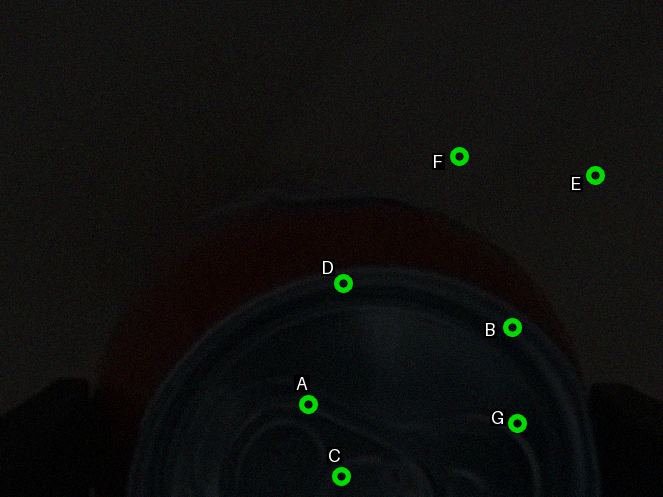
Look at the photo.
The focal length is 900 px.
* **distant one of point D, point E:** point E
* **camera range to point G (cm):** 10.0
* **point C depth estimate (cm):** 9.9
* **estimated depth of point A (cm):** 9.7
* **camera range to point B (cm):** 9.8
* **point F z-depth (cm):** 22.7
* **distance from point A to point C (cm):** 0.9
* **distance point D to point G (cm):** 2.6
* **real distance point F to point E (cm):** 3.6
